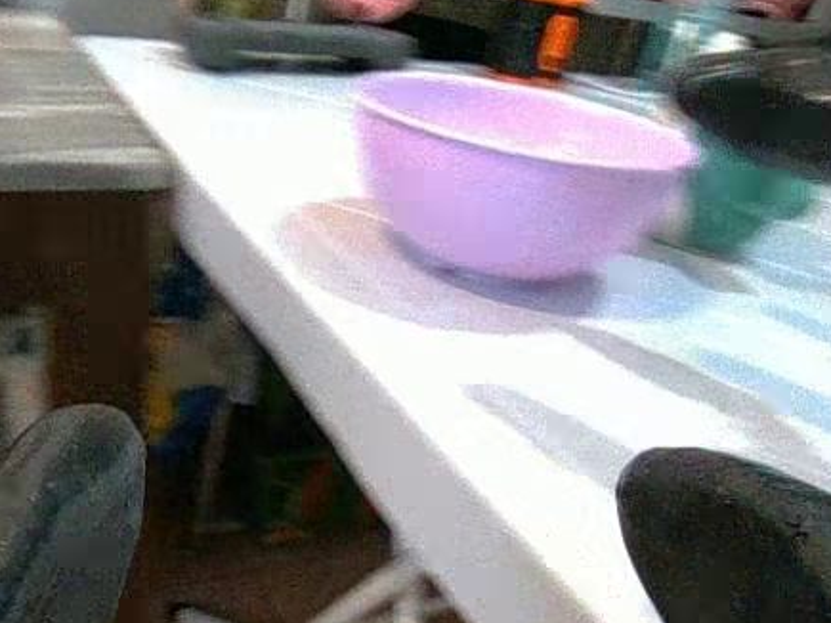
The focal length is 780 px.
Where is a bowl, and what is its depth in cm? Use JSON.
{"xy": [512, 165], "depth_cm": 26.8}
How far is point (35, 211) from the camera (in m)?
0.403
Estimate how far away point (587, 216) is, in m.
0.283
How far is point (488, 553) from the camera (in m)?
0.217
